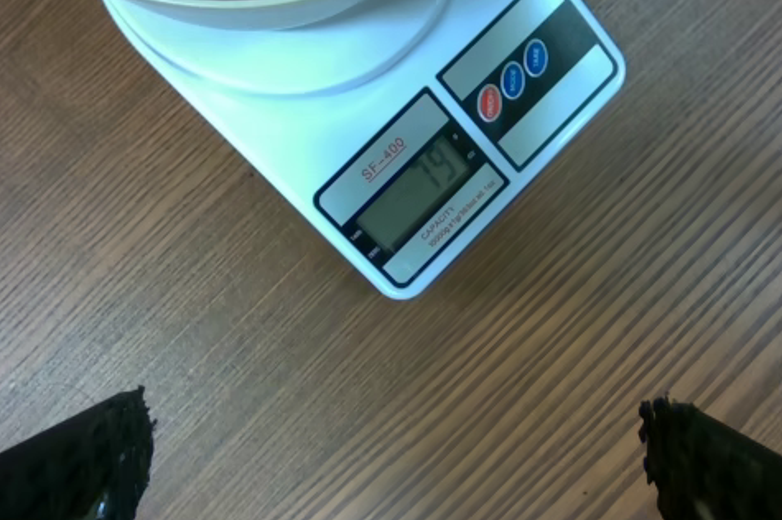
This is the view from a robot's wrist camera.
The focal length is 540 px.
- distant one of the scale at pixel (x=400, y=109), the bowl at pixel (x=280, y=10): scale
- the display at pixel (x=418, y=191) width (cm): 2.0
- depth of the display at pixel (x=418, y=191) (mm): 227
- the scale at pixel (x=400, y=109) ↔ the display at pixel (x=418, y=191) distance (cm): 3.5
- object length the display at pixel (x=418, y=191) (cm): 5.0
